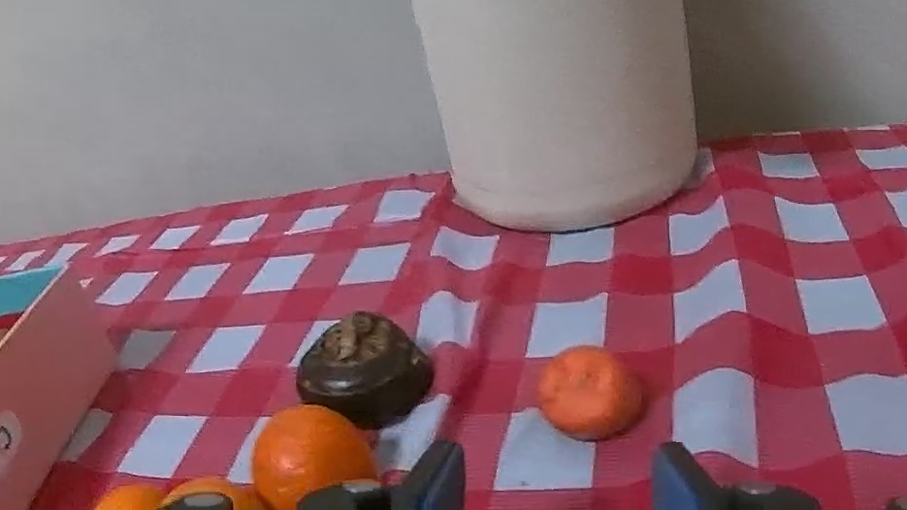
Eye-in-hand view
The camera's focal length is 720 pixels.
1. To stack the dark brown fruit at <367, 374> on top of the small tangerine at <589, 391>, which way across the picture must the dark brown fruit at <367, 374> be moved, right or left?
right
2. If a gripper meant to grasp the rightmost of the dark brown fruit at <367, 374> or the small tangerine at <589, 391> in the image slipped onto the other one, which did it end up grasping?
the dark brown fruit
